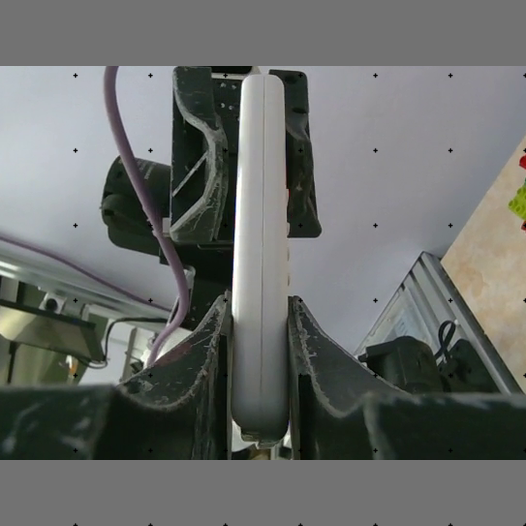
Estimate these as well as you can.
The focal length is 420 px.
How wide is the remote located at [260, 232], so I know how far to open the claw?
About 0.6 inches, judging by the image.
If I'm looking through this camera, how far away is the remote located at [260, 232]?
Estimated at 5.1 inches.
